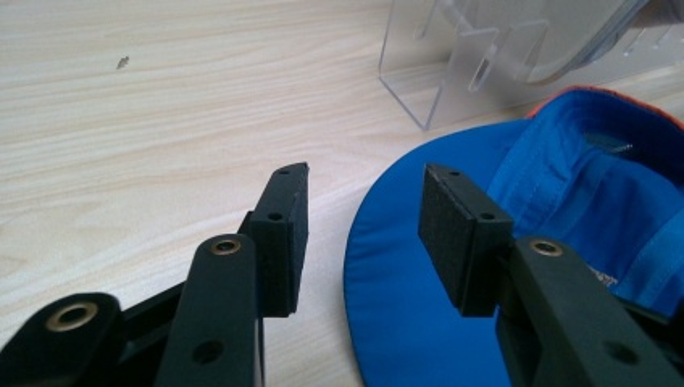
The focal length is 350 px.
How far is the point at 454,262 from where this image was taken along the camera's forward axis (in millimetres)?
85

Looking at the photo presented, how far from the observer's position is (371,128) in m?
0.231

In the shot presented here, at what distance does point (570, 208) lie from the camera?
186 mm

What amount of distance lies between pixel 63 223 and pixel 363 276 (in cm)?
14.5

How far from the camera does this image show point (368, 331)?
0.469 feet

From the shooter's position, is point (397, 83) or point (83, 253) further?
point (397, 83)

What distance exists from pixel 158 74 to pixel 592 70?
0.323m

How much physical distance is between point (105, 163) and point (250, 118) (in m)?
0.085

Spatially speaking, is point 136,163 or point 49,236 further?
point 136,163

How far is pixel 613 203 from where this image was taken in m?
0.175

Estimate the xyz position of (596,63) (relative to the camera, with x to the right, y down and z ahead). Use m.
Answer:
(0.192, -0.098, 0.262)

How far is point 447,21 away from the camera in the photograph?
0.834 feet

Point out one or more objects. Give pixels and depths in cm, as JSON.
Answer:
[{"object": "blue brim", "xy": [396, 274], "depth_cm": 15.1}]

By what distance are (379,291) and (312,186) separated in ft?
0.241

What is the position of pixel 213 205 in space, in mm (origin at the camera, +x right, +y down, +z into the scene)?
(-66, 6, 181)

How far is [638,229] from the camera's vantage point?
0.162 meters

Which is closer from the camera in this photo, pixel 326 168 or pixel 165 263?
pixel 165 263

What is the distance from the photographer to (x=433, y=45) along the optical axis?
0.875 ft
